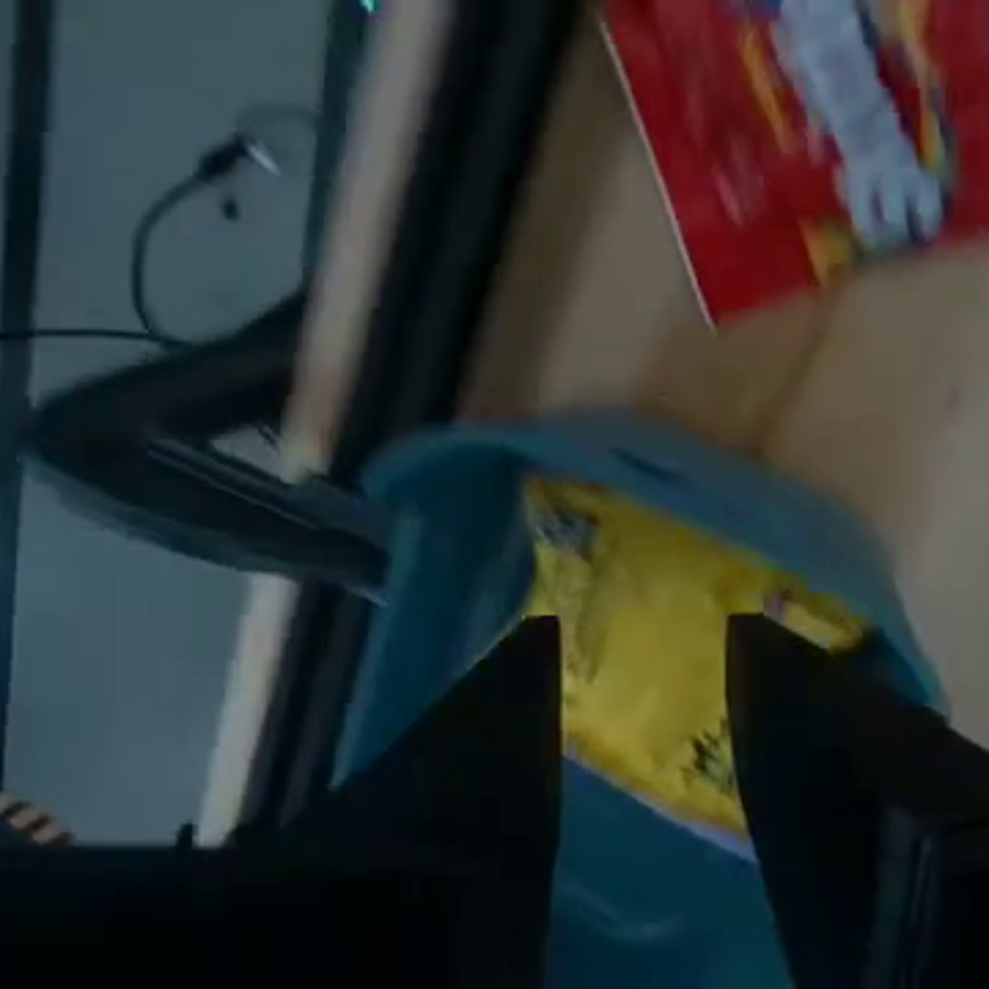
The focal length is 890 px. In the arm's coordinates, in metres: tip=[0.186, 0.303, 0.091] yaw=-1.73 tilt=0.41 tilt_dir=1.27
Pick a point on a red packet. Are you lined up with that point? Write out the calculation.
Red packet: at (973, 56)
Where the gripper would land: (728, 529)
Offset right in the picture ≈ 0.030 m
Offset up in the picture ≈ 0.077 m
Picture right, in the arm's axes = (cos(yaw), sin(yaw)) = (cos(-1.73), sin(-1.73)) = (-0.159, -0.987)
Picture up, in the arm's axes = (-sin(yaw), cos(yaw)) = (0.987, -0.159)
Move = offset right × picture right + offset up × picture up = 0.030 × (-0.159, -0.987) + 0.077 × (0.987, -0.159) = (0.071, -0.042) m
Goal = tip + move = (0.186, 0.303) + (0.071, -0.042) = (0.257, 0.261) m
Distance to move = √(0.071² + (-0.042)²) = 0.082 m
Lined up (within 0.02 m)? 0.082 ≥ 0.02, so no
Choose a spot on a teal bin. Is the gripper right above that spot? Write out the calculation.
Teal bin: at (663, 907)
Where the gripper would land: (728, 529)
Offset right in the picture ≈ -0.018 m
Offset up in the picture ≈ -0.118 m
Picture right, in the arm's axes = (cos(yaw), sin(yaw)) = (cos(-1.73), sin(-1.73)) = (-0.159, -0.987)
Picture up, in the arm's axes = (-sin(yaw), cos(yaw)) = (0.987, -0.159)
Move = offset right × picture right + offset up × picture up = -0.018 × (-0.159, -0.987) + (-0.118) × (0.987, -0.159) = (-0.114, 0.037) m
Goal = tip + move = (0.186, 0.303) + (-0.114, 0.037) = (0.072, 0.340) m
Distance to move = √((-0.114)² + 0.037²) = 0.120 m
Lined up (within 0.02 m)? 0.120 ≥ 0.02, so no
